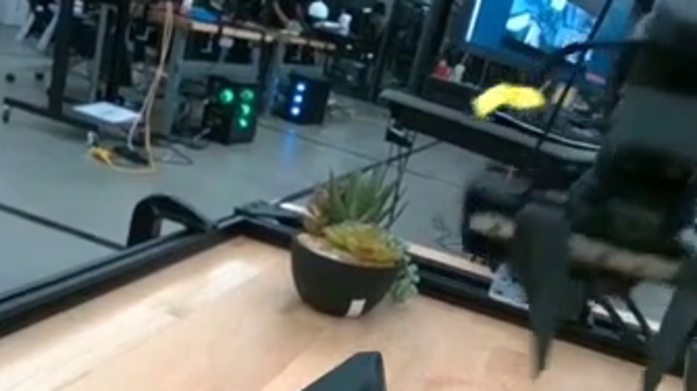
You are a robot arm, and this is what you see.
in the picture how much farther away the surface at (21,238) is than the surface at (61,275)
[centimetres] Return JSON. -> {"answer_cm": 218.0}
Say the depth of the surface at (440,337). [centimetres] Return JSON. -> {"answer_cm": 61.5}
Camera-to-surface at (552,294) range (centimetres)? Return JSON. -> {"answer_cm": 32.0}
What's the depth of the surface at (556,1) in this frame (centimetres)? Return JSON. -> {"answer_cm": 139.6}
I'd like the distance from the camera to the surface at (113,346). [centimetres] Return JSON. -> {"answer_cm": 48.2}
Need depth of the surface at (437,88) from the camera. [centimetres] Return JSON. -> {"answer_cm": 138.0}
